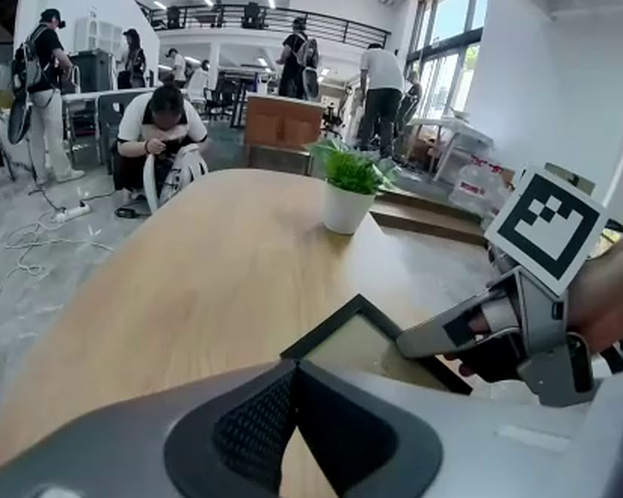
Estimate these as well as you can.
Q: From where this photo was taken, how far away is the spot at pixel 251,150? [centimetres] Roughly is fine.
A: roughly 190 centimetres
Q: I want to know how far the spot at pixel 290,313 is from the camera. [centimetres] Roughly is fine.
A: roughly 27 centimetres
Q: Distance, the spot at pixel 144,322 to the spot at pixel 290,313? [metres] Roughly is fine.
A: roughly 0.17 metres
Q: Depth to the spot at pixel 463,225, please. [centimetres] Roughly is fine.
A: roughly 199 centimetres
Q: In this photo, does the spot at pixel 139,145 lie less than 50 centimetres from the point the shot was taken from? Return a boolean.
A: false
